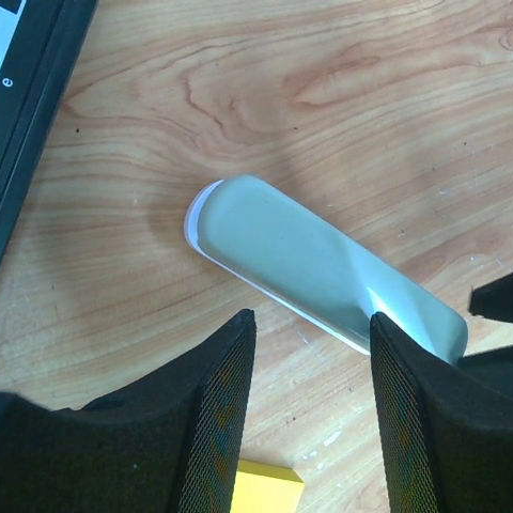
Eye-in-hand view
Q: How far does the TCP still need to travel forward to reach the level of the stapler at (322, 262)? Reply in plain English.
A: The axial distance from the jaws to the stapler at (322, 262) is 0.5 in.
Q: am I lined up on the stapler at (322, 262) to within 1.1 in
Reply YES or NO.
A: YES
